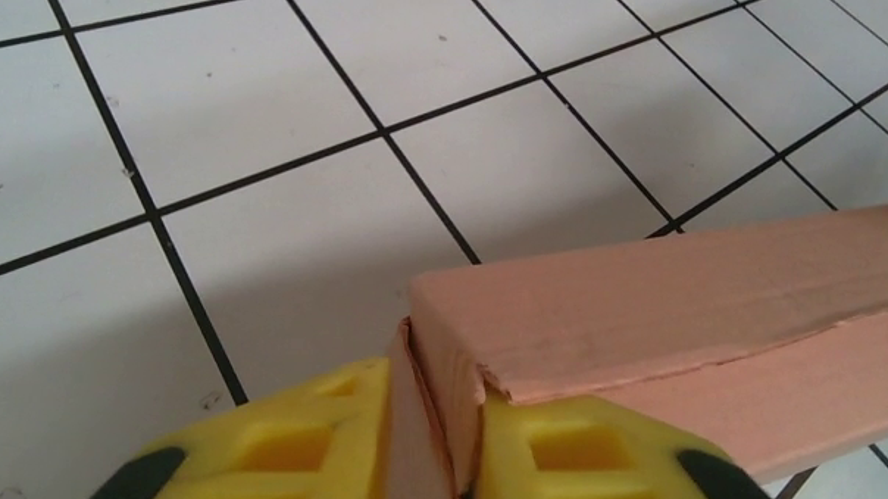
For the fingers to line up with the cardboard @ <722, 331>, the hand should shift 52 millimeters right.
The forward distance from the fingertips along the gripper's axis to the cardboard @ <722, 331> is 11 millimeters.
